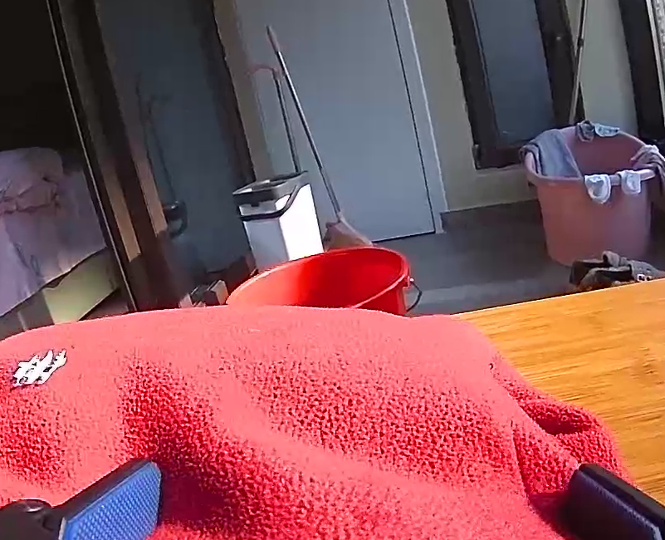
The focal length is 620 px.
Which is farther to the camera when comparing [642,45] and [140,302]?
[642,45]

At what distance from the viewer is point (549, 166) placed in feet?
6.160

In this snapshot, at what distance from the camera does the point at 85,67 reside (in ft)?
4.534

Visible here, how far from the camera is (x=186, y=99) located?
2.227 m

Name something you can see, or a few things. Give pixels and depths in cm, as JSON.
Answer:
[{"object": "red bucket", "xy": [334, 282], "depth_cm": 125.3}, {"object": "pink laundry basket", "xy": [592, 211], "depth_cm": 160.3}]

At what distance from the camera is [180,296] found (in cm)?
160.9

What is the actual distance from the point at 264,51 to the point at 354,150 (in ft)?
1.638

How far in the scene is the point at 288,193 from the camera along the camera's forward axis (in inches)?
71.68

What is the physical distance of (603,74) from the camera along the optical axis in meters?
2.040

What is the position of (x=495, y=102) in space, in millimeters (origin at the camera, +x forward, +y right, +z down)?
(2164, 585, -619)

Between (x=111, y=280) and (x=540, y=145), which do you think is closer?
(x=540, y=145)

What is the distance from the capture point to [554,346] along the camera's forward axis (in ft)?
1.053

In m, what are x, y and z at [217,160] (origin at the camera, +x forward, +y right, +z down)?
(2.293, -0.433, -0.413)

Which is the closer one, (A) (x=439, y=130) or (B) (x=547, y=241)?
(B) (x=547, y=241)

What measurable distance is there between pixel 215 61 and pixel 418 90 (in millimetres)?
748

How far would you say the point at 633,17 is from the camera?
189.9 cm

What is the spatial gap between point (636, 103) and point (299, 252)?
134.5cm

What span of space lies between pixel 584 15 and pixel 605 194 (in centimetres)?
86.4
